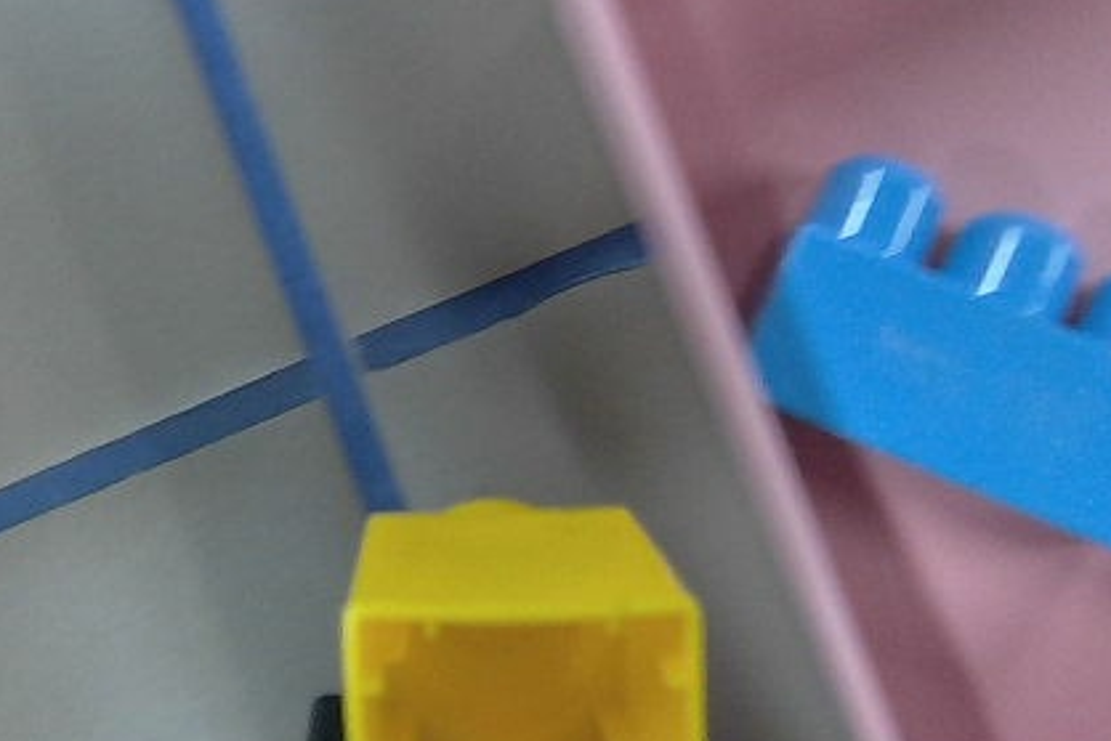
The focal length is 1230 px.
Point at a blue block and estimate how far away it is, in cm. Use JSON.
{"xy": [952, 367], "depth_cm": 25.8}
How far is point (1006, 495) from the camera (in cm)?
25.6
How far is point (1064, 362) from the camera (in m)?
0.256
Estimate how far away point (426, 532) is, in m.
0.165
